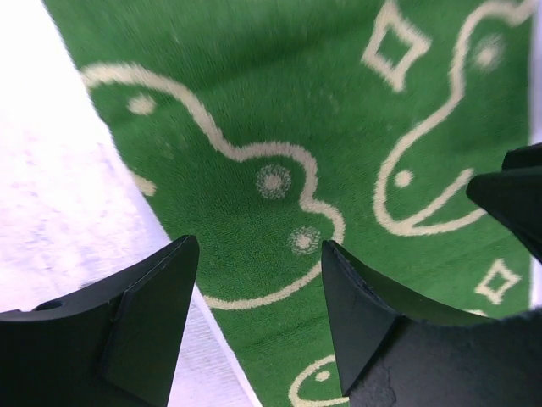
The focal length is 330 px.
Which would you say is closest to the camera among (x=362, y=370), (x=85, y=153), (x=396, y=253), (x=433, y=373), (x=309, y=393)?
(x=433, y=373)

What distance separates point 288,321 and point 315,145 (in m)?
0.125

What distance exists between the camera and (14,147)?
16.3cm

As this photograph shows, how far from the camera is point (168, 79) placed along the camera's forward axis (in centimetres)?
16.4

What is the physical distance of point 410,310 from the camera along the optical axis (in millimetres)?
72

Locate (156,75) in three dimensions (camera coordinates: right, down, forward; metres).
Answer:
(-0.055, -0.065, 0.162)

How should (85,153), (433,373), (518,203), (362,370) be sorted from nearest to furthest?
(433,373), (362,370), (518,203), (85,153)

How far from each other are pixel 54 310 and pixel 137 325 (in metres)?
0.023

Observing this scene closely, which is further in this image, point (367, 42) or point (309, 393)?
point (309, 393)

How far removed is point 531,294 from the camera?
272 millimetres

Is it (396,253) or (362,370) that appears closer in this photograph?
(362,370)

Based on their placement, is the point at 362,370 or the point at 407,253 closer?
the point at 362,370

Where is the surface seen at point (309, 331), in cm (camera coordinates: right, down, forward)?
(2.9, 9.0, 24.1)

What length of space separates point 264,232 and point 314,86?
89mm

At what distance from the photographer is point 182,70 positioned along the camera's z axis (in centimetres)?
16.3

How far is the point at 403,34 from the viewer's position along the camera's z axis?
175 mm

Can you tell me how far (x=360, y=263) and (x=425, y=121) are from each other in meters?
0.126

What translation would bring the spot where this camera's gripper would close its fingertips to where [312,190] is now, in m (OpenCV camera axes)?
(0.031, -0.027, 0.051)

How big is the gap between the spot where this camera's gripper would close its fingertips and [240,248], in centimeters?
5.9

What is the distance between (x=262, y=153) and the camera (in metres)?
0.186

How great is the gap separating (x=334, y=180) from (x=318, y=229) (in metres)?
0.033

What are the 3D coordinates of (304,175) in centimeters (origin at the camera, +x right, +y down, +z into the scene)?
(2.1, -1.9, 19.6)

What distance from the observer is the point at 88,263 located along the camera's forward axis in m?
0.193

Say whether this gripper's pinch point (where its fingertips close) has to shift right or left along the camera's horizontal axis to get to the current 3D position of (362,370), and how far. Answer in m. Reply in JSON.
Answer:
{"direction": "right", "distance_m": 0.029}

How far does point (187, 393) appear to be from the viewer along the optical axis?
0.245 meters

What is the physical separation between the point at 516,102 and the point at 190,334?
10.04 inches

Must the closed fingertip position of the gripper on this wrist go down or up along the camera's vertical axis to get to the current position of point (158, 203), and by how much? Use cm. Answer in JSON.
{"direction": "up", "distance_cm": 1.9}
